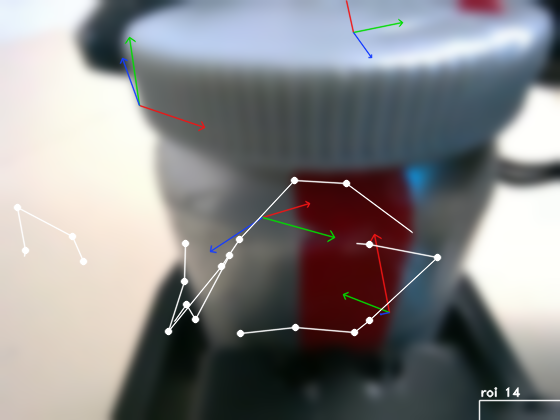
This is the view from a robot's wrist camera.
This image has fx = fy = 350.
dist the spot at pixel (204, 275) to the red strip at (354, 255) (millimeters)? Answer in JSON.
{"value_mm": 29}
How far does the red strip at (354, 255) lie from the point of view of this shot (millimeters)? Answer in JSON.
{"value_mm": 56}
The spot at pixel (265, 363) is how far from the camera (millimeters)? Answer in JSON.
{"value_mm": 62}
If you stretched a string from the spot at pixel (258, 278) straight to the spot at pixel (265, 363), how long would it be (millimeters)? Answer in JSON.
{"value_mm": 16}
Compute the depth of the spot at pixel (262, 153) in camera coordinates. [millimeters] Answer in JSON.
{"value_mm": 52}
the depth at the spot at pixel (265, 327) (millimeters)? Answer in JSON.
{"value_mm": 66}
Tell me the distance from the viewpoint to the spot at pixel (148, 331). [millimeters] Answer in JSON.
{"value_mm": 78}
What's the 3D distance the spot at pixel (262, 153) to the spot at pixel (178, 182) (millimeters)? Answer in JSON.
{"value_mm": 18}
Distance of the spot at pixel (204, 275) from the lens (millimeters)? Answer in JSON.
{"value_mm": 67}
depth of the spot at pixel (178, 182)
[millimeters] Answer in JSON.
{"value_mm": 60}
